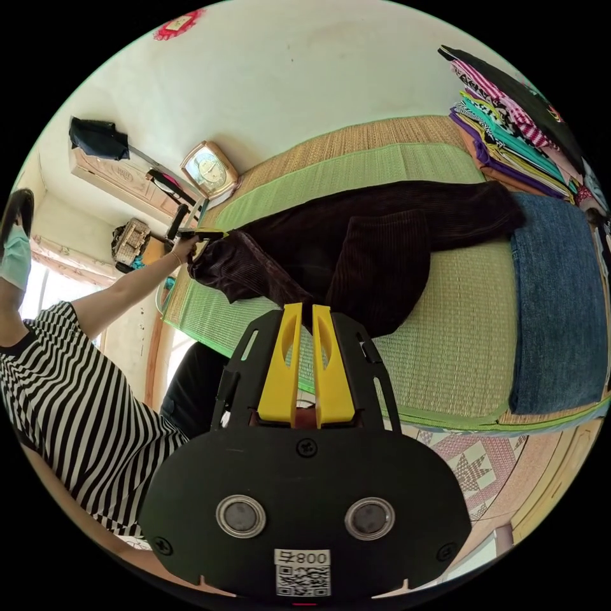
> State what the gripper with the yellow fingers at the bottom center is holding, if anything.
Nothing clearly held
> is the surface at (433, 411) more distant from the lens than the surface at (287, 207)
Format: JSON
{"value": false}
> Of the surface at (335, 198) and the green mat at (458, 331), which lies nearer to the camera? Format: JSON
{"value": "green mat at (458, 331)"}
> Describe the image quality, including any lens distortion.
The image is fairly clear and well lit, with strong circular fisheye distortion.
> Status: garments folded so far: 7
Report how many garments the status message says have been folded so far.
7 garments
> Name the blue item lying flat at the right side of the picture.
Folded denim jeans
